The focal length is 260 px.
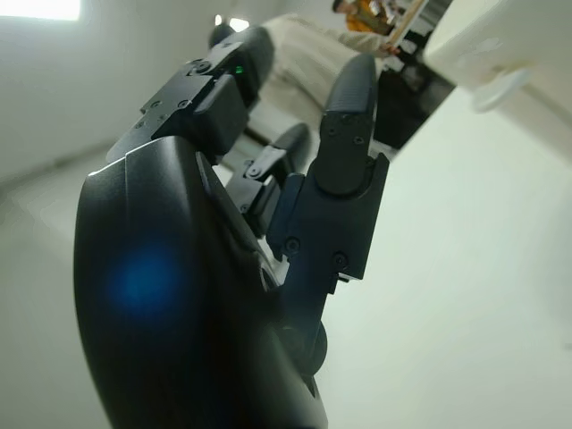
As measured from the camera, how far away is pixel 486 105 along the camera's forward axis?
15.7cm

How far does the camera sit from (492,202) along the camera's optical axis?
0.945ft

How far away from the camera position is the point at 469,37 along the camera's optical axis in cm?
14.0

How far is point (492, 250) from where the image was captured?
25.7 cm

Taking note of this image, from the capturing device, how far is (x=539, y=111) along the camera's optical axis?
0.16m

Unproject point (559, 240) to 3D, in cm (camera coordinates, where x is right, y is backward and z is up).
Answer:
(21.7, -20.0, -2.6)

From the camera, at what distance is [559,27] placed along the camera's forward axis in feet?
0.37

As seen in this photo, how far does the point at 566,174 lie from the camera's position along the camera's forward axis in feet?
0.72

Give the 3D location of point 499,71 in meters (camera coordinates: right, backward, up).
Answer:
(0.127, -0.150, 0.078)

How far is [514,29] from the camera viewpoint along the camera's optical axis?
0.401ft

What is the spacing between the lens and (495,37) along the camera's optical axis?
0.430 feet

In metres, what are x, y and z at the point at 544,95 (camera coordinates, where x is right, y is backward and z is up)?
(0.151, -0.146, 0.064)
